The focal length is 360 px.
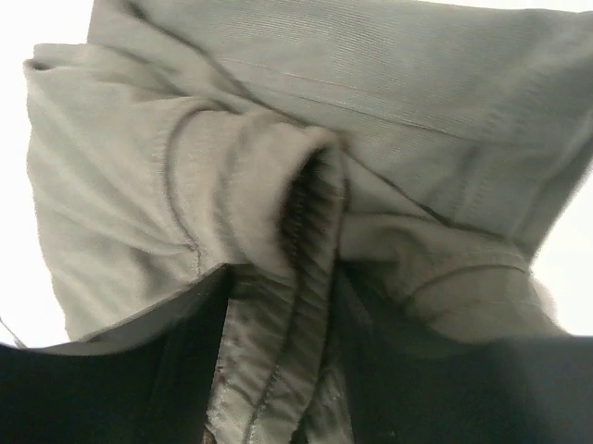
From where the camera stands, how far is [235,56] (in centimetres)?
13.2

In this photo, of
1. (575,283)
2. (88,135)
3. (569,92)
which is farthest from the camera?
(88,135)

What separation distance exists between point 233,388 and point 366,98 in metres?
0.108

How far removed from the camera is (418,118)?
4.37 inches

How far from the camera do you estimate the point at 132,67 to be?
0.145 metres

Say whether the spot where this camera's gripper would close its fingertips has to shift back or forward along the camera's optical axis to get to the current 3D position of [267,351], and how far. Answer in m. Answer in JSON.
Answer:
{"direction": "back", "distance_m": 0.025}

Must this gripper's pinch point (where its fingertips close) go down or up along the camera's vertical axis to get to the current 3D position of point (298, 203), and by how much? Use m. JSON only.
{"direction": "up", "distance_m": 0.025}

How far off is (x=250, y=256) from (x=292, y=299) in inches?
0.79

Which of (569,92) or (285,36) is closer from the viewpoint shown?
(569,92)

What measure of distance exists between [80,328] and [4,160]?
0.267 m

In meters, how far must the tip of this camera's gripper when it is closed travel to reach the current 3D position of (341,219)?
0.041

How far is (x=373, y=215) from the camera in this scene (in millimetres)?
116

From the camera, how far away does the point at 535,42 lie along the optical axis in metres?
0.096

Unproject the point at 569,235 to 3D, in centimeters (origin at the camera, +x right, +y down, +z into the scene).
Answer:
(8.3, 0.2, 10.9)

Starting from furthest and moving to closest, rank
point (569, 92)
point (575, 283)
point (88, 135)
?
point (88, 135)
point (575, 283)
point (569, 92)

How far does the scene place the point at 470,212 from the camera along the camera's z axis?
10.9 cm

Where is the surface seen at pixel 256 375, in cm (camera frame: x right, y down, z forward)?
(-1.4, 5.1, 12.4)

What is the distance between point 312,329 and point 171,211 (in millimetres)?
65

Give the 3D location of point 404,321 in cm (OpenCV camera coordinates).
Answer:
(2.6, 2.2, 8.6)

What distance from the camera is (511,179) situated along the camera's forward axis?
0.102 meters

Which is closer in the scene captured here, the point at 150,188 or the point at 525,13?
the point at 525,13

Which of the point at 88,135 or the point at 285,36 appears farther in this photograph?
the point at 88,135

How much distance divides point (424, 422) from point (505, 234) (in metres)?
0.080

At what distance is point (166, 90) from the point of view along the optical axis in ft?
0.463

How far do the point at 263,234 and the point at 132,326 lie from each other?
4.6cm

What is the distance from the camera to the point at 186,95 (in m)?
0.136

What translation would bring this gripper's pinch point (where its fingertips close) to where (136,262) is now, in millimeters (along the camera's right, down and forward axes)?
(-63, -1, 8)
